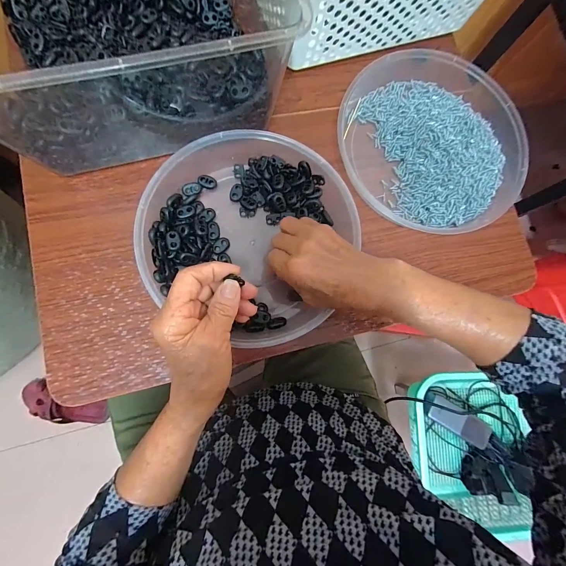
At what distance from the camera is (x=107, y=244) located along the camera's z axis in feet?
1.08

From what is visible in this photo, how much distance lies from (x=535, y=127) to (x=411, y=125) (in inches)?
46.47

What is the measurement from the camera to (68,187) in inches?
12.90

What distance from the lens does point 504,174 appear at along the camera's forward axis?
15.12 inches

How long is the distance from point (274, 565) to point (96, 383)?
0.23 metres

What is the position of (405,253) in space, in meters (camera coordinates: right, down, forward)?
(0.153, -0.036, 0.366)

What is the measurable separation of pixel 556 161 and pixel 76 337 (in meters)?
1.59

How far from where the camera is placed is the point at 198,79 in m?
0.28

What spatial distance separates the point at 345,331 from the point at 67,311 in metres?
0.30

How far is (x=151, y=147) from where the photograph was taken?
0.33 meters

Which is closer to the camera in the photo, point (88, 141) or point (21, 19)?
point (88, 141)

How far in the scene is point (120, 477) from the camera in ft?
0.84

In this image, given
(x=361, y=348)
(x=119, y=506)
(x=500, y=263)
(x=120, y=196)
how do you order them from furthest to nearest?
(x=361, y=348)
(x=500, y=263)
(x=120, y=196)
(x=119, y=506)

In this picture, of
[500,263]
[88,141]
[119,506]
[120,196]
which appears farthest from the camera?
[500,263]

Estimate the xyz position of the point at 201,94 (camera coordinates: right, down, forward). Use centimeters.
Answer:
(-7.6, -17.7, 27.4)

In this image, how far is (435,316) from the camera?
24.3cm

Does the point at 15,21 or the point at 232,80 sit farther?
the point at 15,21

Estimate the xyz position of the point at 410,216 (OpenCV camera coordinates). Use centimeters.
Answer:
(16.0, -8.3, 36.7)

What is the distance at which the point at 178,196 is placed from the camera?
13.12 inches

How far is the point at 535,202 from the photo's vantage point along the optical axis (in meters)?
0.64

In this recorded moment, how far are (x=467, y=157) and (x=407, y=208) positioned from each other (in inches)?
3.58

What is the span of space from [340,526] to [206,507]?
0.368ft

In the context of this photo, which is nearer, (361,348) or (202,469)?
(202,469)
